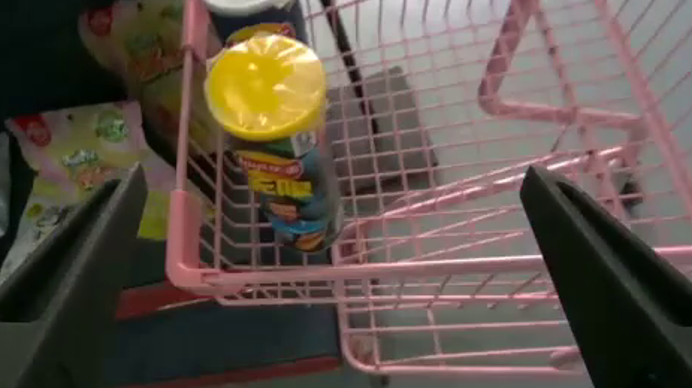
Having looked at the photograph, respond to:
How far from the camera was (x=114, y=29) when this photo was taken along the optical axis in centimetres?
52.3

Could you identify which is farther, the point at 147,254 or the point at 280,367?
the point at 280,367

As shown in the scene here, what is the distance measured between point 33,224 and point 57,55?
9.08 inches

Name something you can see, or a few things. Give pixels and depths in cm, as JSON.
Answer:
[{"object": "yellow-lidded can", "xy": [272, 138], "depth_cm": 26.3}]

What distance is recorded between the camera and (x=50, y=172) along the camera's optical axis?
50.4 cm

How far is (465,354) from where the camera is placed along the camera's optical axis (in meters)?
0.942

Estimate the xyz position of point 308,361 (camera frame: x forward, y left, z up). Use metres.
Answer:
(0.891, 0.071, -0.309)

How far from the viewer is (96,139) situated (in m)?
0.463

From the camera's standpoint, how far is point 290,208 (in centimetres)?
35.6

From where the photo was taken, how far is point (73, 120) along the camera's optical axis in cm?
46.2

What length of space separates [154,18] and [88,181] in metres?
0.193

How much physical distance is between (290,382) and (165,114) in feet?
2.132

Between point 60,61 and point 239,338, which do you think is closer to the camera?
point 60,61

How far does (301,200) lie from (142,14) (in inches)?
12.84

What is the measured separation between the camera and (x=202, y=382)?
3.091ft

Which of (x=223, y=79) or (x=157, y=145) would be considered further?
(x=157, y=145)

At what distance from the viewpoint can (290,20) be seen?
1.123 feet

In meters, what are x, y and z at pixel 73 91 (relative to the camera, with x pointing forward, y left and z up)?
(0.656, 0.387, 0.146)
